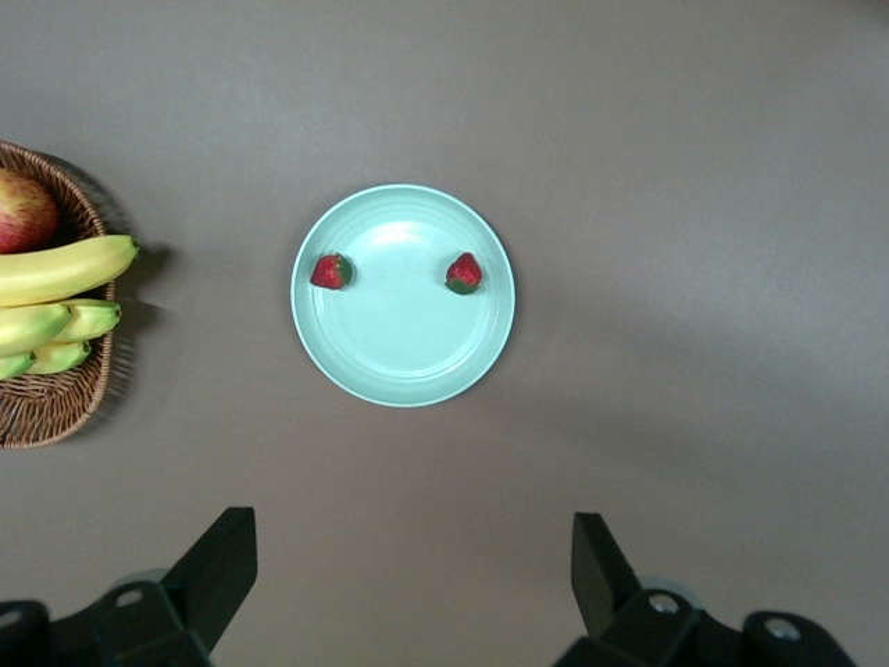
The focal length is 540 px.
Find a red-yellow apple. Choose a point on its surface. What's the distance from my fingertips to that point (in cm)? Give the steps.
Where the fingertips would meet: at (415, 543), depth ≈ 16.4 cm
Red-yellow apple: at (25, 209), depth ≈ 43.6 cm
Forward = object depth − fingertip depth = 43.6 − 16.4 = 27.2 cm
Right of the fingertips ≈ -33.6 cm
Down from the fingertips ≈ -16.9 cm
Distance = √(forward² + right² + down²) = √(27.2² + (-33.6)² + (-16.9)²) = 46.4 cm
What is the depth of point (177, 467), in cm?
54.6
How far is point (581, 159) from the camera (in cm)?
47.2
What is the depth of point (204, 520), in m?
0.559
